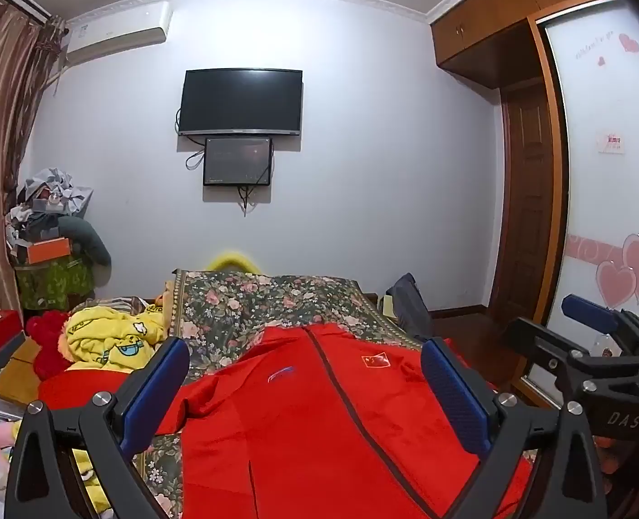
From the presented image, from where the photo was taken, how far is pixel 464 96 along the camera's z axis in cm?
173.2

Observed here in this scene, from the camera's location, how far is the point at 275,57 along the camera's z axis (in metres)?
1.40

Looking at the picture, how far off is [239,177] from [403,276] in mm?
1211

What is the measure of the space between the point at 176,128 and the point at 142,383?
5.709ft

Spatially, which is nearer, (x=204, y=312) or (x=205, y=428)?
(x=205, y=428)

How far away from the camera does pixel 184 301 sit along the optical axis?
73.0cm

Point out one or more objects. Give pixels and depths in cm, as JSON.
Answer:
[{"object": "red jacket", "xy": [304, 422], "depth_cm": 38.5}, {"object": "yellow printed garment", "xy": [114, 340], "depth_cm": 49.7}, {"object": "floral bedspread", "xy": [268, 304], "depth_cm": 88.6}]

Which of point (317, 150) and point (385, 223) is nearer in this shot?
point (317, 150)

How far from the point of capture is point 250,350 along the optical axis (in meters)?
0.64

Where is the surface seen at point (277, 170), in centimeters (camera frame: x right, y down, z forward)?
(-24.7, -52.9, 158.2)

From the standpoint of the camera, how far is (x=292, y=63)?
4.704 ft

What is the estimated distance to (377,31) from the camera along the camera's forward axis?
1481 mm

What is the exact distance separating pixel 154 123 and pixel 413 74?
5.867ft

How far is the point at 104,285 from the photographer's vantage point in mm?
1465

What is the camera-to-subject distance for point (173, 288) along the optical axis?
76.8cm

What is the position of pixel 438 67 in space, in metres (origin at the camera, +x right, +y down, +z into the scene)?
(0.938, -1.474, 1.634)

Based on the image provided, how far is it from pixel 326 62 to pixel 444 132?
0.98 m

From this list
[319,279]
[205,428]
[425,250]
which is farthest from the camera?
[425,250]
